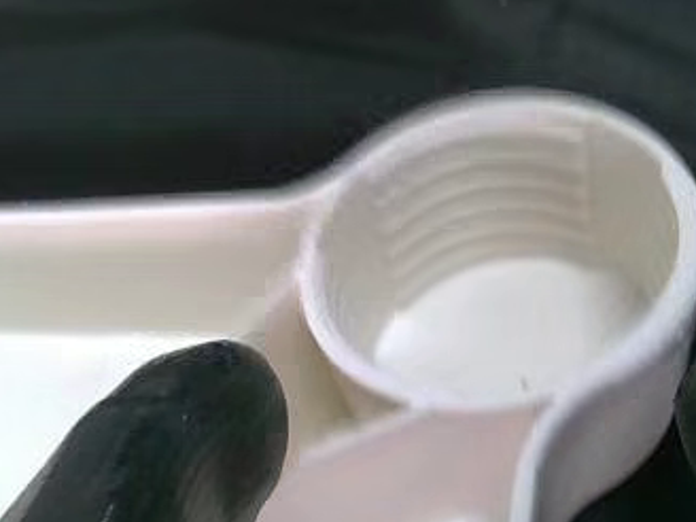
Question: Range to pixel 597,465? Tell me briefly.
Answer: Approximately 4.4 inches.

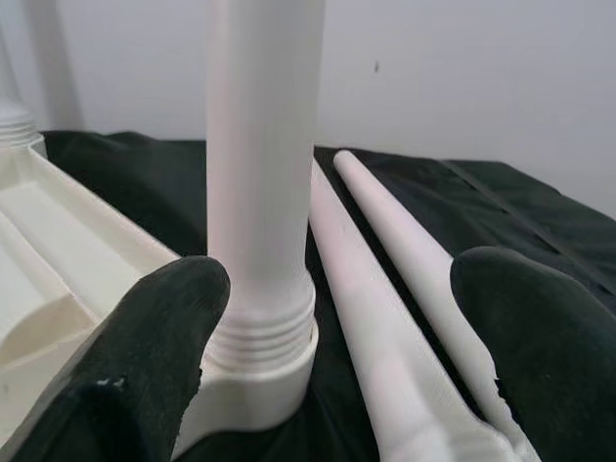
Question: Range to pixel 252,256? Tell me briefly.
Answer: Approximately 5.3 inches.

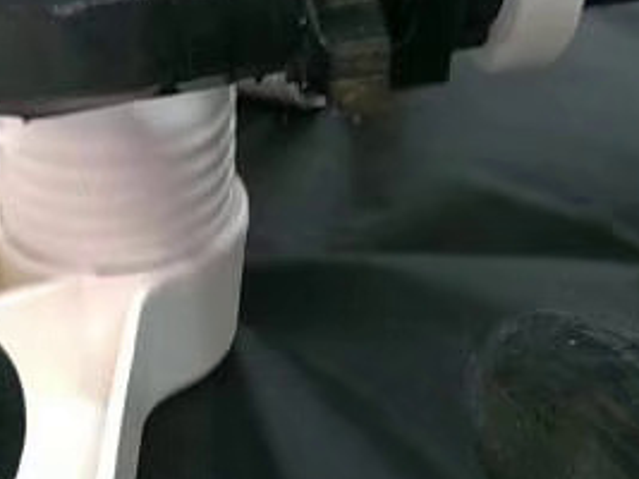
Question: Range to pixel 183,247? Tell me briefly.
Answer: Approximately 7.4 inches.

